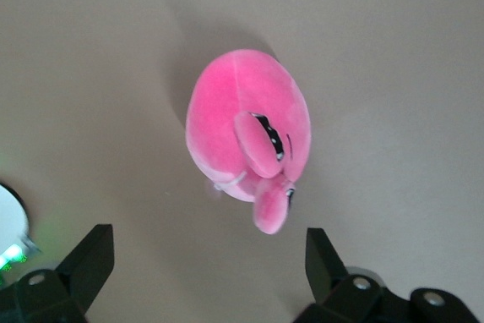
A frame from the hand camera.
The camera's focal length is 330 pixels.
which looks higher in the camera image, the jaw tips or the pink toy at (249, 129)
The pink toy at (249, 129)
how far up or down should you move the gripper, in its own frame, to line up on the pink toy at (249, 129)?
4.6 cm up
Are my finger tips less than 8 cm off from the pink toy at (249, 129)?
No
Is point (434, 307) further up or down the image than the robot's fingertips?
Down
